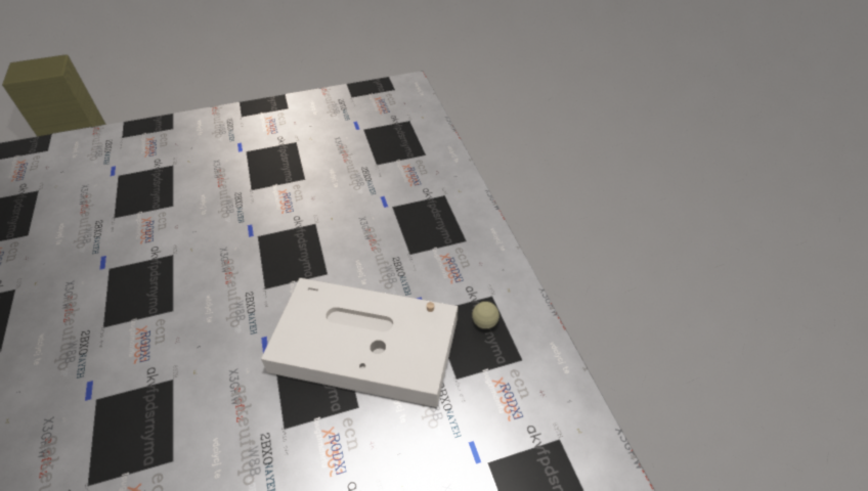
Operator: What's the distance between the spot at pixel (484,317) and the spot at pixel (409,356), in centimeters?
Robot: 10.1
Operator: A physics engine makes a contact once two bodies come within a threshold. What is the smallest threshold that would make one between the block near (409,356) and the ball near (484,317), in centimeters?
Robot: 1.8
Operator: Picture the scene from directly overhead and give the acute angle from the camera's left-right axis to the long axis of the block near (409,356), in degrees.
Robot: 12
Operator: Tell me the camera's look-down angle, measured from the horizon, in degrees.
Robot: 49
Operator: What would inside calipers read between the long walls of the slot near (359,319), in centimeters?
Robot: 2.2
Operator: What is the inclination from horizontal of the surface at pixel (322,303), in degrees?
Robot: 0
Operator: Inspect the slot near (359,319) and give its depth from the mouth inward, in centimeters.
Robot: 0.9
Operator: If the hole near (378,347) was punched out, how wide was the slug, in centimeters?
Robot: 1.8
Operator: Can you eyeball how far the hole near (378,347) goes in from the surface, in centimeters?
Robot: 1.9
